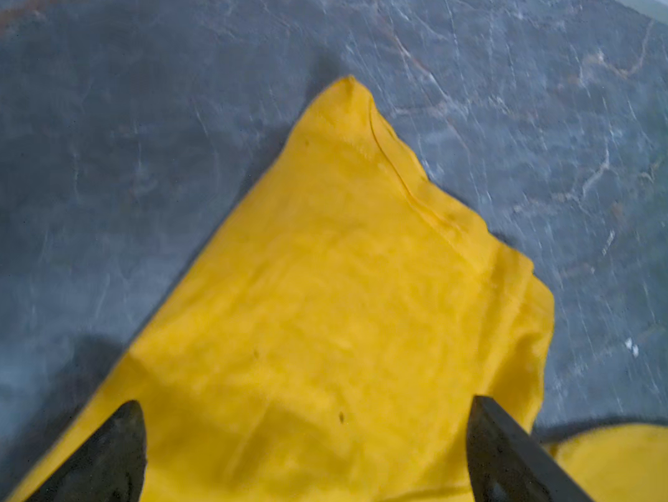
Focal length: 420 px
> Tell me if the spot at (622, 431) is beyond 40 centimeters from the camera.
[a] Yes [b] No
b
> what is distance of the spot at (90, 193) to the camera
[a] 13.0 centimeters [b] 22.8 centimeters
a
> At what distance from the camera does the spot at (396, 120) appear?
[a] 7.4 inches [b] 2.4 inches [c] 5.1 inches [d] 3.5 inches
a
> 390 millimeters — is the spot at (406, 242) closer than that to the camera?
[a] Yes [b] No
a
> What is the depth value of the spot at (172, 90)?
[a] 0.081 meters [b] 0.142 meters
b
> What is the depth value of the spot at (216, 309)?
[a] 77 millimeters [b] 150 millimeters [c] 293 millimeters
b
